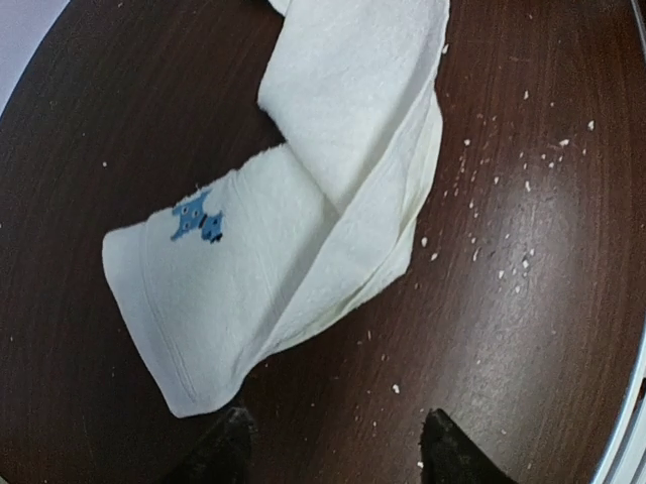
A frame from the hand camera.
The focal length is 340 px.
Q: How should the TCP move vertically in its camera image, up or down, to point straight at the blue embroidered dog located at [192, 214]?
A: Up
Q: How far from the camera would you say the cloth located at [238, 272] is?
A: 19 cm
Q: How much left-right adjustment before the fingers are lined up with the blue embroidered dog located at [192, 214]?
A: Left 9 cm
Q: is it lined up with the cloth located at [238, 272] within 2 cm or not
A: No
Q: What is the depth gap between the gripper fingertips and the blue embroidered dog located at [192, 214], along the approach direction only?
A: 12 cm
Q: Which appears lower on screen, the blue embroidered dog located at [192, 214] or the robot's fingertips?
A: The robot's fingertips
